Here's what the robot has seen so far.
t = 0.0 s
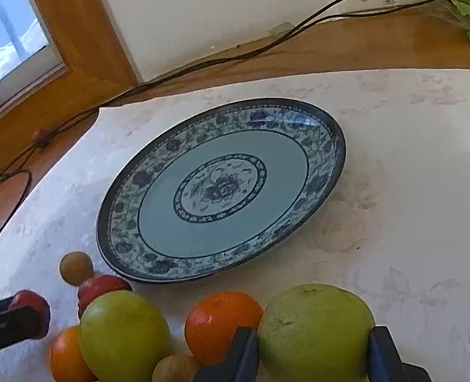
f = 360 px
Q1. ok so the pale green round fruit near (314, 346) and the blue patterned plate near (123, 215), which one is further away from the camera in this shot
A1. the blue patterned plate

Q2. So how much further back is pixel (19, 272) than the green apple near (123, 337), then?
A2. 5.6 in

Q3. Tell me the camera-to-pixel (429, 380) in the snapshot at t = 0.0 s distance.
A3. 2.9 in

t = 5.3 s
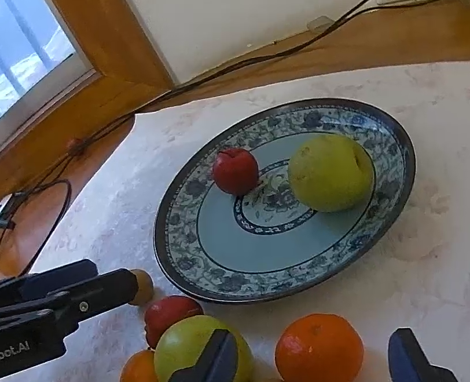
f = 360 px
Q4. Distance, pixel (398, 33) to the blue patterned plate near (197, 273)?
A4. 14.4 in

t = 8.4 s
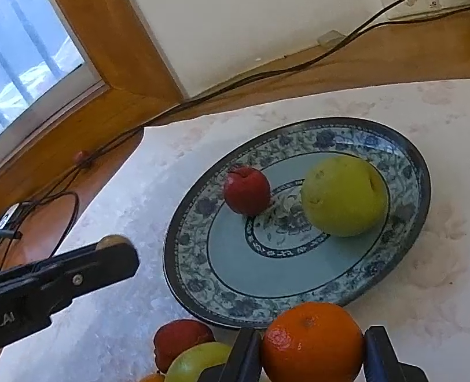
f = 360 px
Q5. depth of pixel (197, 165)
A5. 13.8 in

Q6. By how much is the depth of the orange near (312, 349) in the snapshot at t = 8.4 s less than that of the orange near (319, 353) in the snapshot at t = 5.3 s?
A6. 0.9 in

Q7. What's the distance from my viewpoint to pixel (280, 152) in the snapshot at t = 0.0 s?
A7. 9.7 in

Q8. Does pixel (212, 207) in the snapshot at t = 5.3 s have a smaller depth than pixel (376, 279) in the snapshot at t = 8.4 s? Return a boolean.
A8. false

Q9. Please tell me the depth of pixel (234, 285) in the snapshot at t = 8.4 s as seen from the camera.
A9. 8.1 in

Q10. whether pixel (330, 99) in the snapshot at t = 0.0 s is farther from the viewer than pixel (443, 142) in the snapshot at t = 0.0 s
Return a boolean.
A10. true

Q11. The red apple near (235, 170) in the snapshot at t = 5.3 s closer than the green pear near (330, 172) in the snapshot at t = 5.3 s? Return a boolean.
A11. false

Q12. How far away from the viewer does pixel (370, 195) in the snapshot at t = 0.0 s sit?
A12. 7.7 in

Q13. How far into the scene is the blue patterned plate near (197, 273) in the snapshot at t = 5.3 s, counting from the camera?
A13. 8.2 in

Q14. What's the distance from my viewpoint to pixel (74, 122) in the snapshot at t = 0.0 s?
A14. 21.6 in

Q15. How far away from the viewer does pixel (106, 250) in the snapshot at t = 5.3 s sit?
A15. 11.7 in

